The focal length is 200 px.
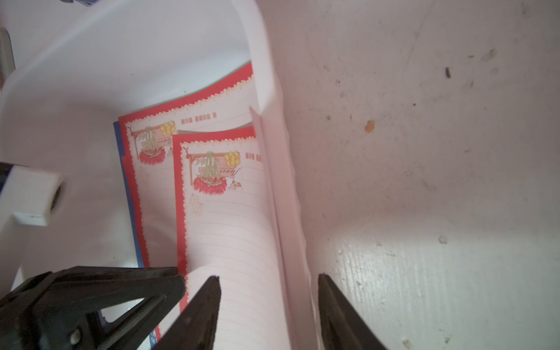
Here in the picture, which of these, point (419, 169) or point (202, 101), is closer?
point (419, 169)

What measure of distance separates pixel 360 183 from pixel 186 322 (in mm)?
118

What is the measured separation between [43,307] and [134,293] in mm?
42

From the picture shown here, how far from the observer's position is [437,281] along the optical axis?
4.79 inches

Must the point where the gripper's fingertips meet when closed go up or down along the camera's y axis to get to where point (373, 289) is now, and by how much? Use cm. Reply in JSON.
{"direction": "down", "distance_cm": 2.4}

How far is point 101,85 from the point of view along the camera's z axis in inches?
6.23

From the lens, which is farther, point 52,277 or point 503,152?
point 52,277

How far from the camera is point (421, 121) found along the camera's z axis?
118 mm

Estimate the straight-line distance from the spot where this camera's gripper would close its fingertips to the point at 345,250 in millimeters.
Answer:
69

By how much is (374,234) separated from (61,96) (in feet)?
0.874

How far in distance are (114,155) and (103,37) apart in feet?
0.433

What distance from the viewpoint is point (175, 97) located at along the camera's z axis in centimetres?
17.2

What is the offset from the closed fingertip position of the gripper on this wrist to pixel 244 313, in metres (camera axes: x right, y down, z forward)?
(-0.023, 0.063, 0.077)

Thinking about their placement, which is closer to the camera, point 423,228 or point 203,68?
point 423,228

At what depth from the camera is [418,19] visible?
114 millimetres

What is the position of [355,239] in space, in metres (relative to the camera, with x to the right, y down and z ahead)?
(0.059, 0.042, 0.136)

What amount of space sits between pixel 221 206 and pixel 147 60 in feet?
0.372

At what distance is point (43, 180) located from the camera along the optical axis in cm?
12.5

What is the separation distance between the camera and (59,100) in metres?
0.168

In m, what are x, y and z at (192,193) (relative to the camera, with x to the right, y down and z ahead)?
(-0.072, 0.016, 0.180)

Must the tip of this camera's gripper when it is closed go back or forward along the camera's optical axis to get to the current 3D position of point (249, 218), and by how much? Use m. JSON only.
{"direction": "forward", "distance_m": 0.065}

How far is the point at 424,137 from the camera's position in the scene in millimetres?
118

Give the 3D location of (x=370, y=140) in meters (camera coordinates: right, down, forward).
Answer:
(0.065, -0.021, 0.128)

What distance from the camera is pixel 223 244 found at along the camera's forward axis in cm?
17.3

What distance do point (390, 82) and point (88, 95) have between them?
238 millimetres
